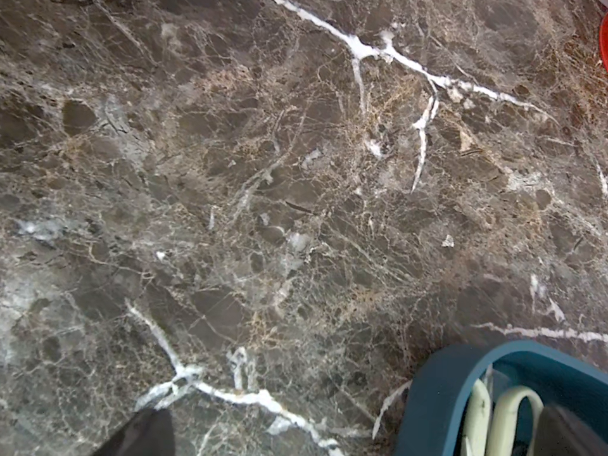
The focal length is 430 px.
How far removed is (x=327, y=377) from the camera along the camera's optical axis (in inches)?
10.31

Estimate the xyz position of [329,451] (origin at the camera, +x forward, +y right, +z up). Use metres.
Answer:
(0.259, 0.016, -0.121)

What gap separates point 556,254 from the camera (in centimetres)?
32.6

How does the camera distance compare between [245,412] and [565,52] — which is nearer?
[245,412]

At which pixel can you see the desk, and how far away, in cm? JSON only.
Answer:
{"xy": [152, 106], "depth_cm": 24.5}

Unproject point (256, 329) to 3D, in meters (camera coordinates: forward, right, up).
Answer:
(0.252, -0.025, -0.053)

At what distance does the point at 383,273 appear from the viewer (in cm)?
27.9

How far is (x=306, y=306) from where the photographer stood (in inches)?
10.30

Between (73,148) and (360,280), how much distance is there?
0.174 m

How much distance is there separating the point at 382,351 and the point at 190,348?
11.5 centimetres

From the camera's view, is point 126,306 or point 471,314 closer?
point 126,306

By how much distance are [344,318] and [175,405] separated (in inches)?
3.98

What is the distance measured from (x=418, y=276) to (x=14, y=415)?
8.82 inches

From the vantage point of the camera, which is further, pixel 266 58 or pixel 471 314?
pixel 471 314

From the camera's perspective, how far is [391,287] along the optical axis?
0.280m

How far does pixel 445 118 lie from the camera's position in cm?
30.6

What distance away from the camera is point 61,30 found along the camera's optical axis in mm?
235

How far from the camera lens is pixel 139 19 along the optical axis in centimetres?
24.7
